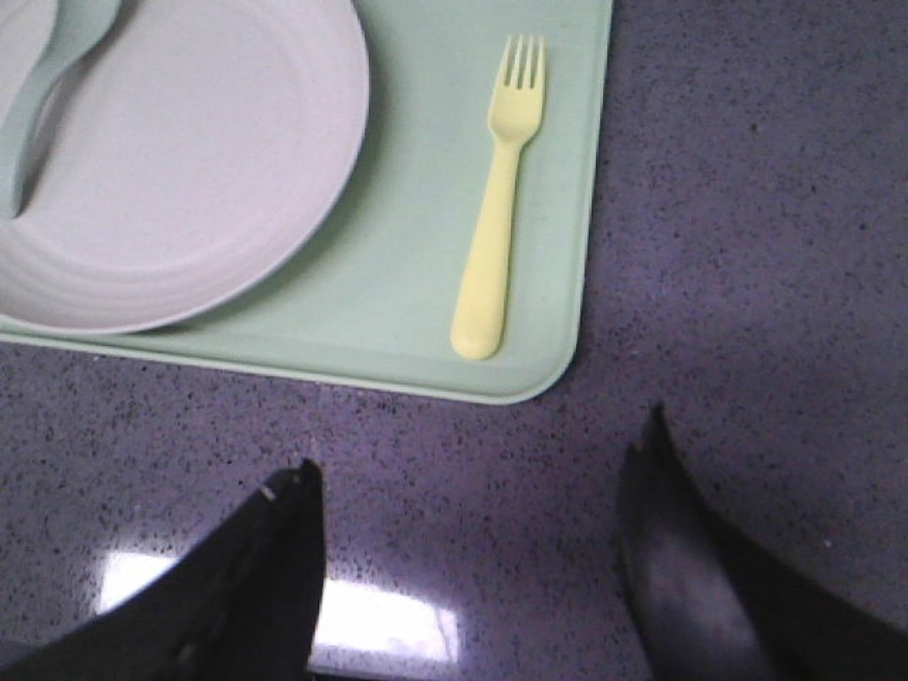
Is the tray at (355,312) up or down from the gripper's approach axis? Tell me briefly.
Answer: Go down.
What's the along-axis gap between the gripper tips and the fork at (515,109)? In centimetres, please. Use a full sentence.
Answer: In the gripper's forward direction, the gap from the tips to the fork at (515,109) measures 25.1 cm.
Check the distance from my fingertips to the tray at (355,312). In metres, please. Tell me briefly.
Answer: The tray at (355,312) lies roughly 0.210 m from the fingertips.
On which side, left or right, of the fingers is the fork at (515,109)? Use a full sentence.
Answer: To grasp the fork at (515,109), the jaws have to slide right.
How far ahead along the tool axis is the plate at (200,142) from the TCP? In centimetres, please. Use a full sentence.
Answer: The fingertips would draw even with the plate at (200,142) after a forward move of 25.0 cm.
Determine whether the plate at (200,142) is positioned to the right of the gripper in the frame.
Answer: No.
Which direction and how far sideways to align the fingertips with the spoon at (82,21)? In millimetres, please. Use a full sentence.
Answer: Lining my fingers up with the spoon at (82,21) takes a sideways move of 184 mm left.
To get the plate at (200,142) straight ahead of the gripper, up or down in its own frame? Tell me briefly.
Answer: Move the gripper up.
